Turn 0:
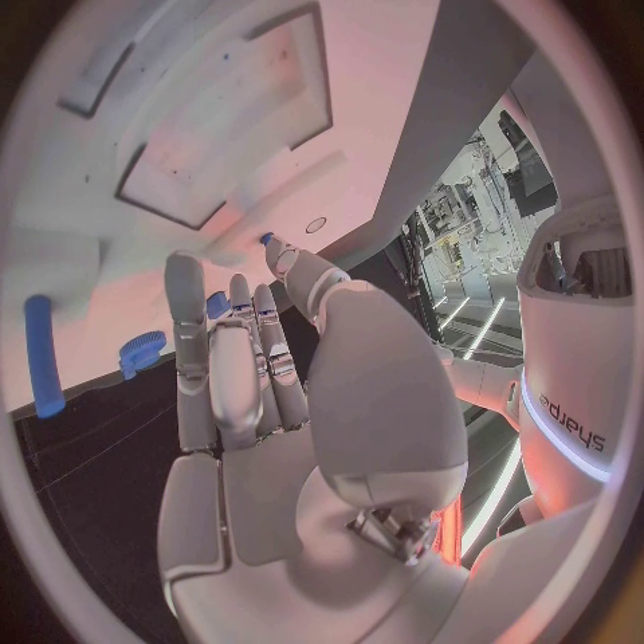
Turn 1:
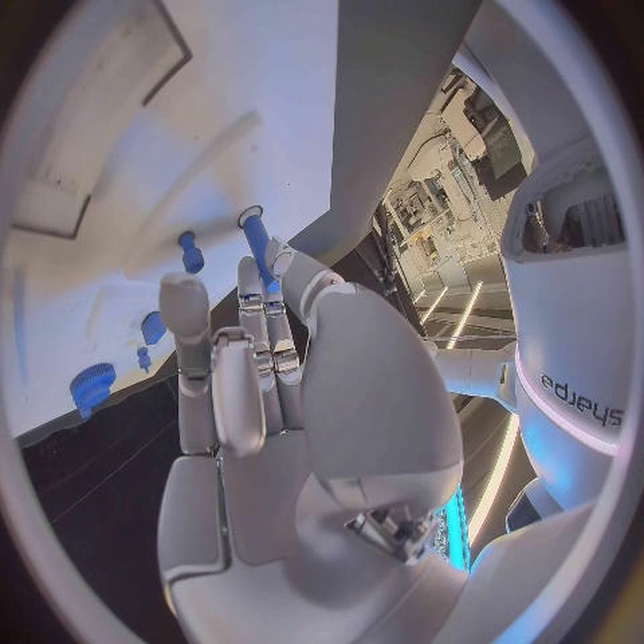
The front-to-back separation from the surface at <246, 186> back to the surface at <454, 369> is 9.7 inches.
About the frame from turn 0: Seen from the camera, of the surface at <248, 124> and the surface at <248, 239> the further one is the surface at <248, 239>.
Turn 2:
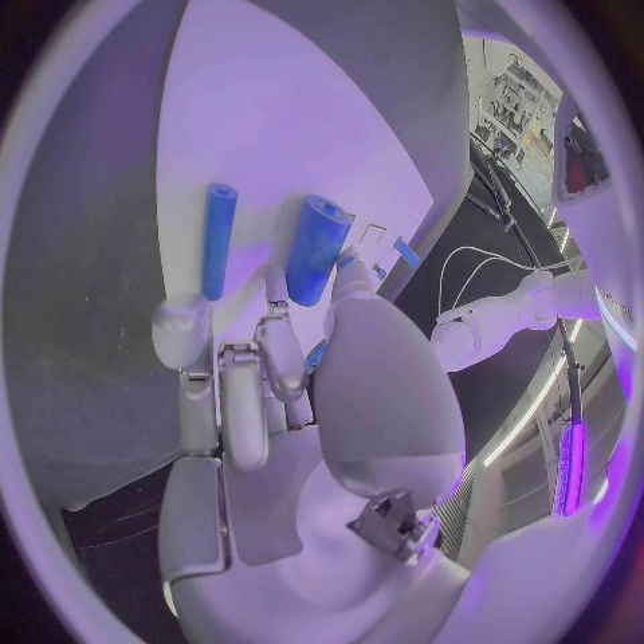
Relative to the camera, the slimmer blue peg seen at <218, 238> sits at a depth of 2.9 inches.
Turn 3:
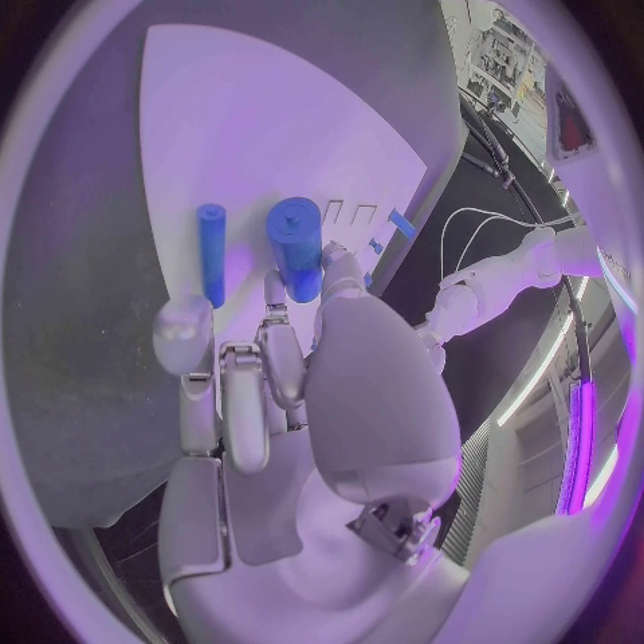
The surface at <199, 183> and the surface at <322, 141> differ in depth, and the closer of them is the surface at <199, 183>.
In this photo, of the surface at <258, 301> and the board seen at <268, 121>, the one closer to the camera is the board seen at <268, 121>.
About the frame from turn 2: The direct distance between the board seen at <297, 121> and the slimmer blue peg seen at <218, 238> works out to 2.4 inches.
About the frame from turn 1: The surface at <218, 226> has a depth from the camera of 4.5 inches.
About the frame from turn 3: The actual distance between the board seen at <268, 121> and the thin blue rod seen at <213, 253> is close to 2.4 inches.
